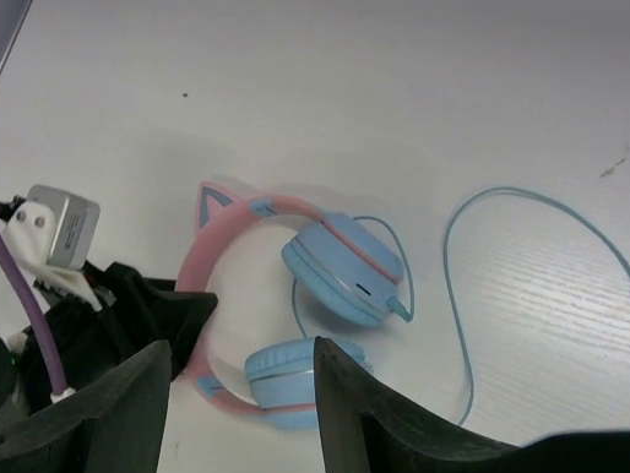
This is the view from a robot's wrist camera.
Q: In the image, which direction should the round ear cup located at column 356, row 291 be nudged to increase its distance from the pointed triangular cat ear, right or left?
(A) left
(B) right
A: (B) right
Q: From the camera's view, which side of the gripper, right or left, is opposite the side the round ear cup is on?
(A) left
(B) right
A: (A) left
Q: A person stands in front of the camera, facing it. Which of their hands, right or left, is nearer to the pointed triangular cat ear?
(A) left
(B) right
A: (B) right
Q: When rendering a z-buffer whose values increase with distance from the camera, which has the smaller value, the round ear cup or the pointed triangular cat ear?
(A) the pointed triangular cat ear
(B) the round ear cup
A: (B) the round ear cup
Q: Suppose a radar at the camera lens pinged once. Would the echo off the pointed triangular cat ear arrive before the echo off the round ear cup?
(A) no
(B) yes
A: (A) no
